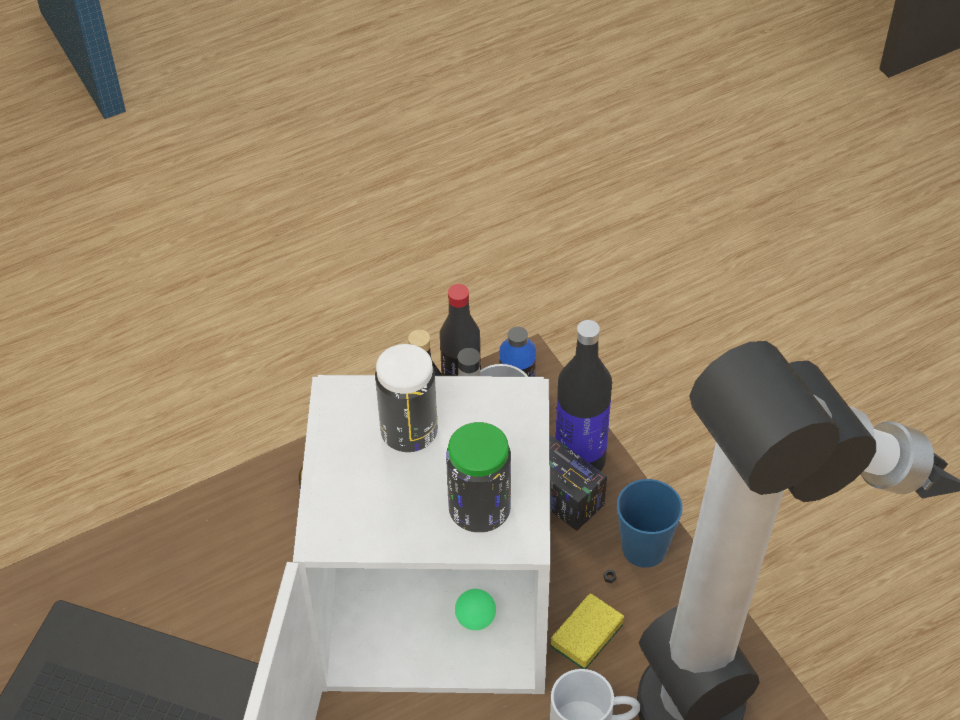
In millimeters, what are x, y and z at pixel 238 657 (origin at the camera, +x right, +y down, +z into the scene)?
(-328, 404, 2225)

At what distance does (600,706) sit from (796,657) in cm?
94.8

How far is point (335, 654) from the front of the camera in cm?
222.4

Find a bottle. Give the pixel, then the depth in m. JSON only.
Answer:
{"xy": [585, 399], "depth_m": 2.268}

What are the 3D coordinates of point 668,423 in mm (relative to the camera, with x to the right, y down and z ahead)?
(386, 130, 3353)

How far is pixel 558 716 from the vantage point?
2.09m

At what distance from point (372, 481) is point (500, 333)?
4.965ft

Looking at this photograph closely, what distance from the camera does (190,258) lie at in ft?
11.99

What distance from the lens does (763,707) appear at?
85.93 inches

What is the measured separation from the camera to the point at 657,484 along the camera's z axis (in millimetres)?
2282

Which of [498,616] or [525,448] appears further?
[498,616]

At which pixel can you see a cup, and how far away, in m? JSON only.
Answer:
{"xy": [647, 515], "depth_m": 2.332}

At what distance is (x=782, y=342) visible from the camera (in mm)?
3484

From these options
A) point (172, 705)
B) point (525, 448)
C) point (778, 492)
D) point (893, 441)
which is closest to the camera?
point (778, 492)

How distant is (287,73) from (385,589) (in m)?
2.06

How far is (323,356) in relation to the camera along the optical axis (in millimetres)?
3474

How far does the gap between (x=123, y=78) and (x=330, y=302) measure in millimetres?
916

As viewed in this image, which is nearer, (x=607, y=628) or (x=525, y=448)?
(x=525, y=448)

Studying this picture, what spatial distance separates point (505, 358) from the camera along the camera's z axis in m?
2.44
